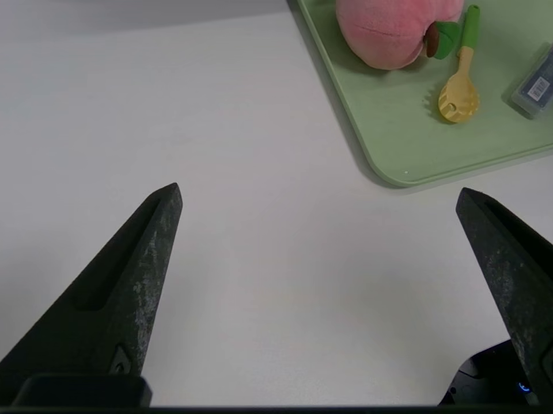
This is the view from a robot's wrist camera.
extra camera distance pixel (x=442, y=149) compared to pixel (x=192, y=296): 7 cm
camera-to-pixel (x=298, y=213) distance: 31 cm
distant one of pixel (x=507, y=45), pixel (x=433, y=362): pixel (x=507, y=45)
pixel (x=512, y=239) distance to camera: 10 cm
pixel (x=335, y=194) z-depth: 32 cm
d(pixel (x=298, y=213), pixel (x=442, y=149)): 16 cm
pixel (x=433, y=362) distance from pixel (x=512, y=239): 22 cm
